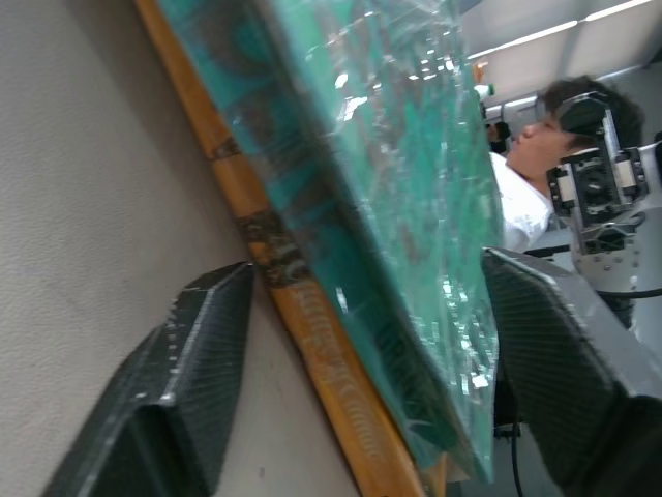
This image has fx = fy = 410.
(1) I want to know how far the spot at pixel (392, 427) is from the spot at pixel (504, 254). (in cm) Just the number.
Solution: 5.6
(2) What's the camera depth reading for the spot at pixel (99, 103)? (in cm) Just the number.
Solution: 8.6
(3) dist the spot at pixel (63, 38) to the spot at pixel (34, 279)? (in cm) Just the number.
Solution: 5.0
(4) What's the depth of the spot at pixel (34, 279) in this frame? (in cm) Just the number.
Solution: 7.1
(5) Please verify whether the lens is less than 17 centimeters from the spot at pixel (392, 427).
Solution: Yes.
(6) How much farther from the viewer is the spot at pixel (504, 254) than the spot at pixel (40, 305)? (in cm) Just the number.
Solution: 2.6
